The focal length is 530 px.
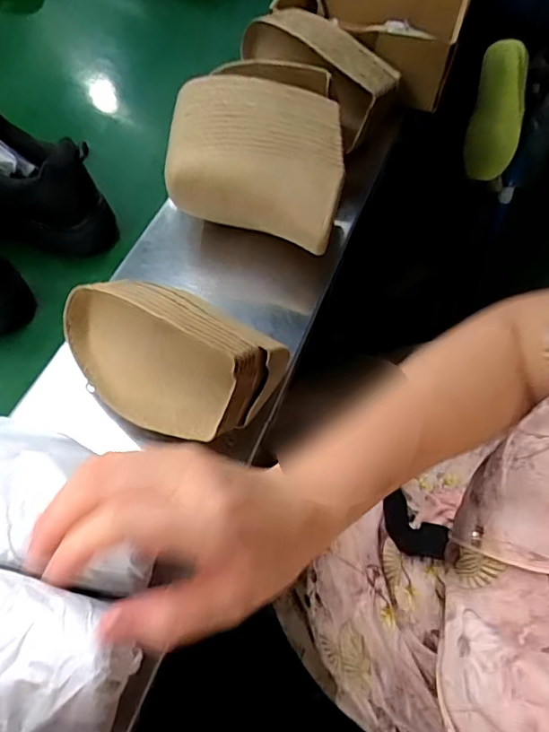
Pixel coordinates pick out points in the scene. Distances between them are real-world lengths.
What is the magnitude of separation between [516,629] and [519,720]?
0.181 feet

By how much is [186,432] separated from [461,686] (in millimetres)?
278

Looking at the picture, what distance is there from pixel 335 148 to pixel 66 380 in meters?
0.38

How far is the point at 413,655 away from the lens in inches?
18.60

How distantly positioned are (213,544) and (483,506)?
0.23m

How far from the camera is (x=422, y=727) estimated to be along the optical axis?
46.6cm

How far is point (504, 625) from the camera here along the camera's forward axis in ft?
0.94

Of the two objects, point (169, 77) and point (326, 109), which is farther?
point (169, 77)

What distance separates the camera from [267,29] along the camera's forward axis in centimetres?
65.3

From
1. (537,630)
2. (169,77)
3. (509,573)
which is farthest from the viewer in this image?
(169,77)

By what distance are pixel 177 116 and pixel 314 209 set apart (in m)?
0.19

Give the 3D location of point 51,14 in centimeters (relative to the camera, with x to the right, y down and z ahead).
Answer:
(-44.6, -70.2, 105.0)

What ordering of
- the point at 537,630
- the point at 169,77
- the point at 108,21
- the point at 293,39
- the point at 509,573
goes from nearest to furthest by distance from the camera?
1. the point at 537,630
2. the point at 509,573
3. the point at 293,39
4. the point at 108,21
5. the point at 169,77

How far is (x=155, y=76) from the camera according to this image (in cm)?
123.6

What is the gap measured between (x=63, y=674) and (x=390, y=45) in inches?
29.54

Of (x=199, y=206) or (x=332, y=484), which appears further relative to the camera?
(x=199, y=206)

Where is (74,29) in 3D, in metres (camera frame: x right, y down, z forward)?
(-0.417, -0.701, 1.093)

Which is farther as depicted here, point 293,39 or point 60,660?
point 293,39

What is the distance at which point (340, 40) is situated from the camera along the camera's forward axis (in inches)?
25.81

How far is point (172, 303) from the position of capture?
18.25 inches

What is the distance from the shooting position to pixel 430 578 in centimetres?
48.7

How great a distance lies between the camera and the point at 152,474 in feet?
0.77

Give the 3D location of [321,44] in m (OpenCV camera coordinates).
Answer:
(0.057, -0.386, 0.631)
